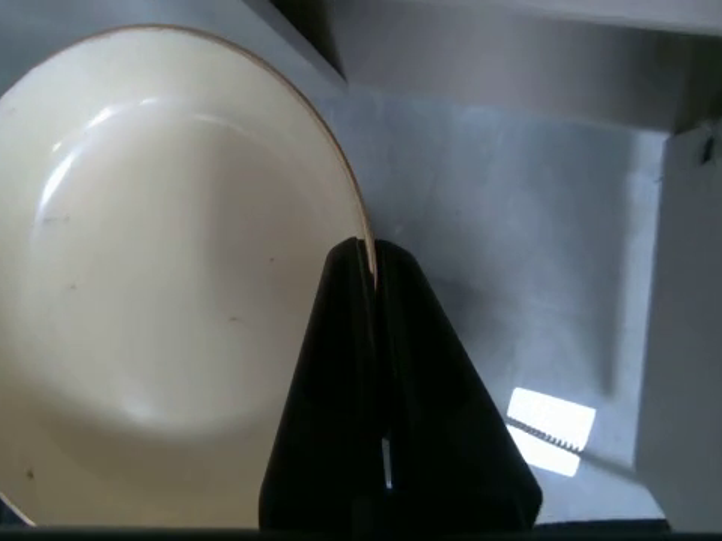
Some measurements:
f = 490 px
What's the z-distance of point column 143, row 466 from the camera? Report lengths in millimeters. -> about 152 millimeters
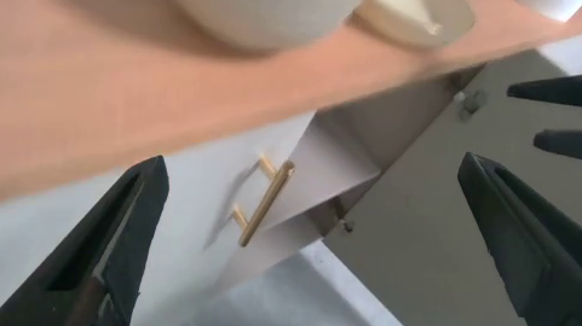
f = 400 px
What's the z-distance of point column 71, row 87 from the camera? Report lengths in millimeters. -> about 192 millimeters
